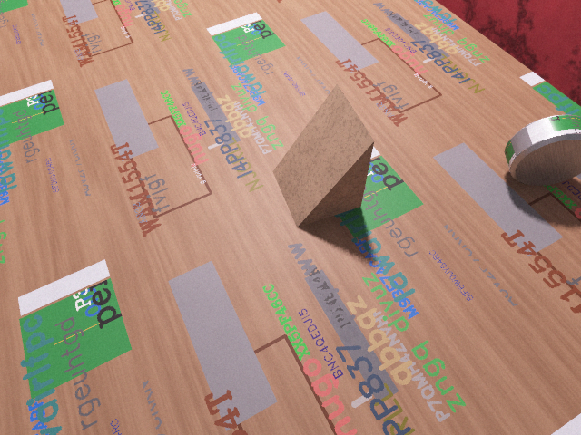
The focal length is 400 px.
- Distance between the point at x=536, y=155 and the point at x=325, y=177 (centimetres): 22.4
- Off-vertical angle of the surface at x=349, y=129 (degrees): 36
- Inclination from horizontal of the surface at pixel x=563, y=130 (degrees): 13
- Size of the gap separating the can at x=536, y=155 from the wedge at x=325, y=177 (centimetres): 16.6
